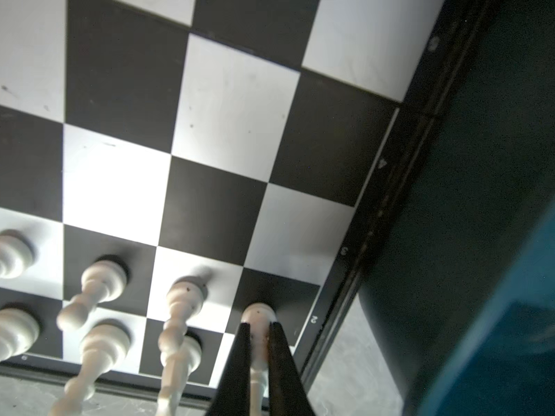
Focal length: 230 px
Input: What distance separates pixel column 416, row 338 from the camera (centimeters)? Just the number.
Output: 7.4
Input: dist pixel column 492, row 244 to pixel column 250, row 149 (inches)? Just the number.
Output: 2.7
